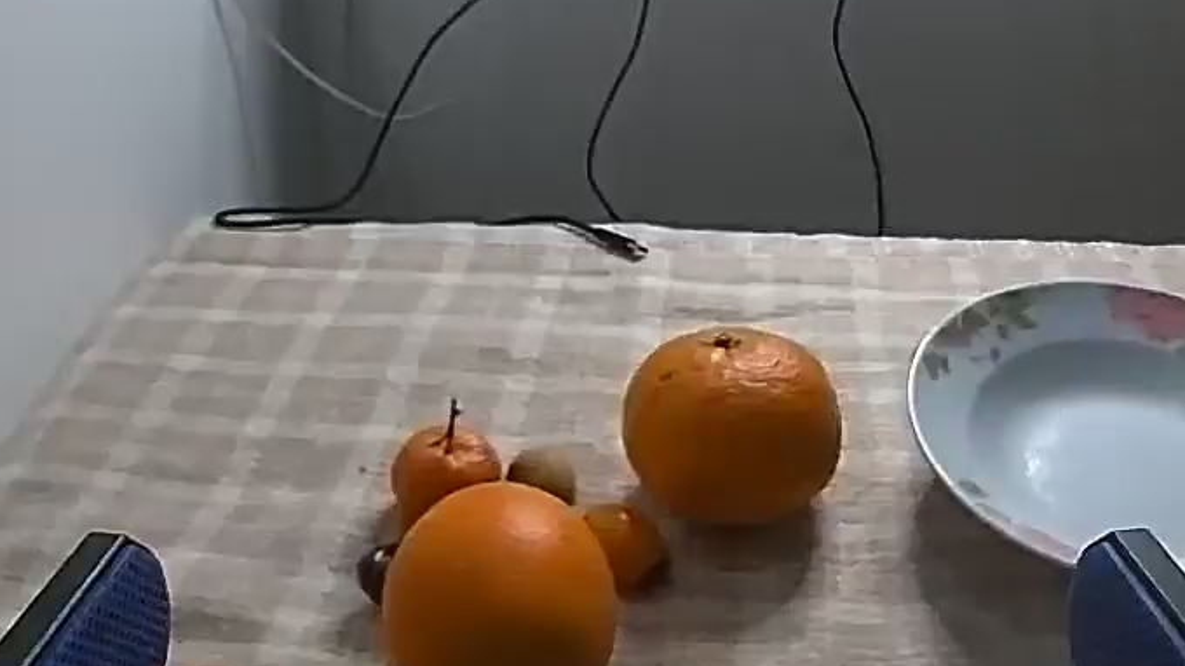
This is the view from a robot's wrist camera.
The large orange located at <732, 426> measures 7.1 cm across.
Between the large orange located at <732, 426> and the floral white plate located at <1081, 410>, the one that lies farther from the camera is the floral white plate.
